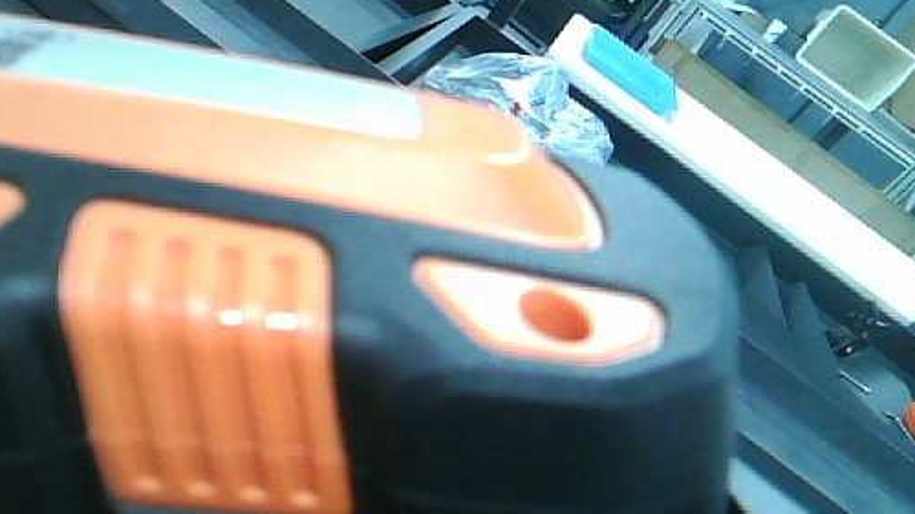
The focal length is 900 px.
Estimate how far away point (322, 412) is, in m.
0.06
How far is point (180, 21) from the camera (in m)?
0.75
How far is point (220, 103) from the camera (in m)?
0.08
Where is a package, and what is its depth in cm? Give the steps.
Location: (527, 86)
Endpoints: (460, 58), (608, 138)
Span in the image = sqrt((608 - 460)^2 + (138 - 58)^2) = 168 px
Physical span: about 28.2 cm
Distance = focal length * physical span / span in the image = 900 * 28.2 / 168 = 151.1 cm
